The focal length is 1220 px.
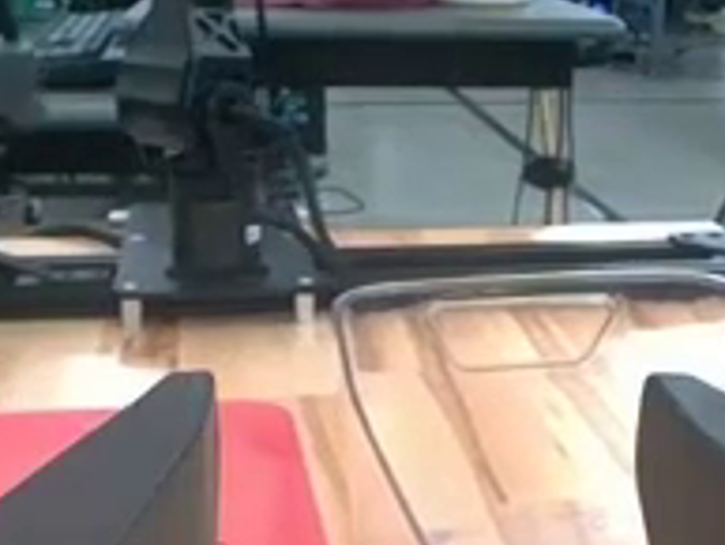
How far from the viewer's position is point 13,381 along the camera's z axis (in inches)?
25.64

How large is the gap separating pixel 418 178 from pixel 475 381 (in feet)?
9.211

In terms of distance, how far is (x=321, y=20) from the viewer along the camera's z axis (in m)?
1.051

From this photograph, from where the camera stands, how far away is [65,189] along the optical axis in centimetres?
110.0

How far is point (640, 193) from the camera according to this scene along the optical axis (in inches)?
164.22

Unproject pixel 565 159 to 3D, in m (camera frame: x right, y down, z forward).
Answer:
(0.241, -0.136, 1.462)

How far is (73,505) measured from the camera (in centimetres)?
7.7

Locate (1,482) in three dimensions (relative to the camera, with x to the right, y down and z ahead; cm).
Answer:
(-13.5, 7.8, 45.2)

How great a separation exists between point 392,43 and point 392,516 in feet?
1.996

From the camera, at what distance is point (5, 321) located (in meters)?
0.739

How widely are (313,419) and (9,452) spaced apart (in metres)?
0.190

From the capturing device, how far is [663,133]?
503.8 cm

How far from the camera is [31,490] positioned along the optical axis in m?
0.080

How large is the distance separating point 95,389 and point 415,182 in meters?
2.791

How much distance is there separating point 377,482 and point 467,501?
0.141ft

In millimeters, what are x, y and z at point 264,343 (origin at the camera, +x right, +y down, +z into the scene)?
(-57, 41, 709)

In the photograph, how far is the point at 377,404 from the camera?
632 millimetres
